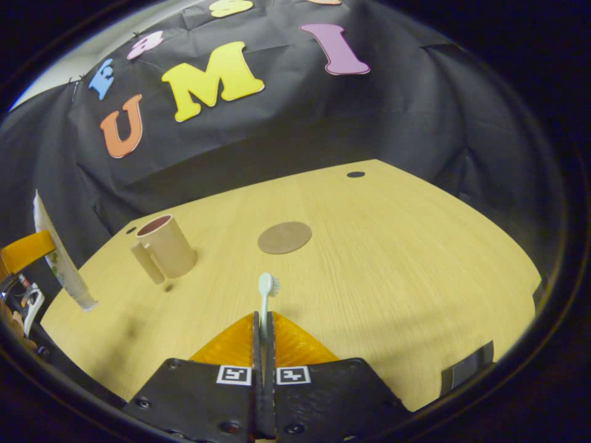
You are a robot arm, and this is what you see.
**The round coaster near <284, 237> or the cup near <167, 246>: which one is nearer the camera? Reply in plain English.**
Of the round coaster near <284, 237> and the cup near <167, 246>, nearest the camera position is the cup.

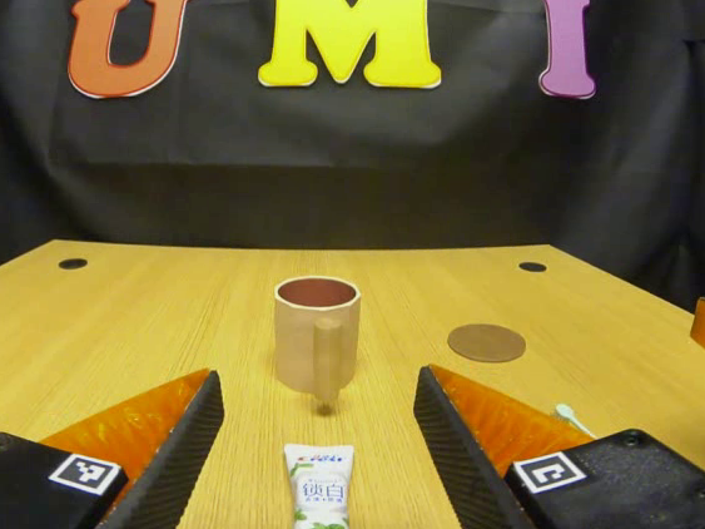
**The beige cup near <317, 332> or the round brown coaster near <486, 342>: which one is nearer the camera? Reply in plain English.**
Of the beige cup near <317, 332> and the round brown coaster near <486, 342>, nearest the camera position is the beige cup.

